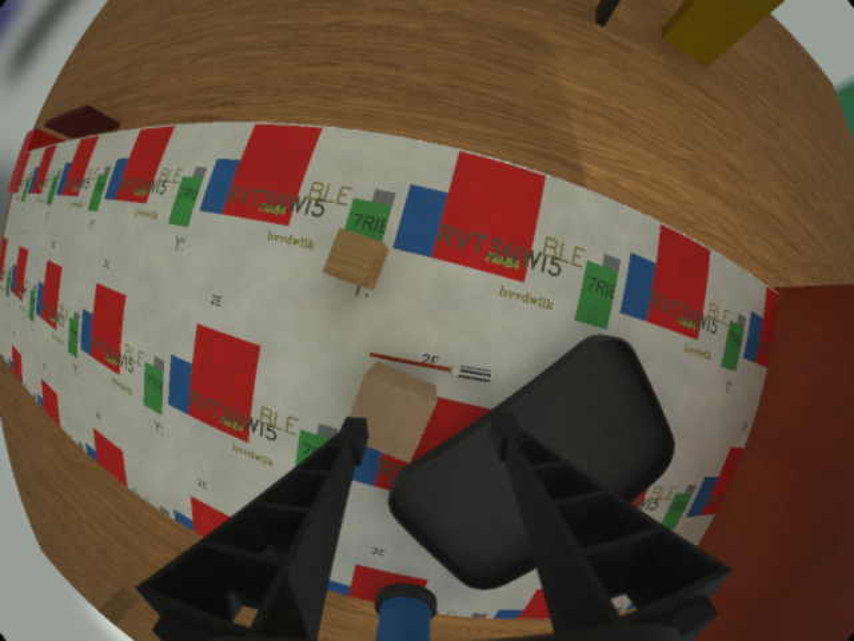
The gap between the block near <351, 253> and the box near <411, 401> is 7cm.
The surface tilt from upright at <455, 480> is 90 degrees.
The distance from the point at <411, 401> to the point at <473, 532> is 22cm.
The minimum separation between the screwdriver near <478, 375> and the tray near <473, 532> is 3cm.
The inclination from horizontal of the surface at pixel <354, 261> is 0 degrees.
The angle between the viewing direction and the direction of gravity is 2 degrees.
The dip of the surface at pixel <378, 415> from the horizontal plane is 0 degrees.
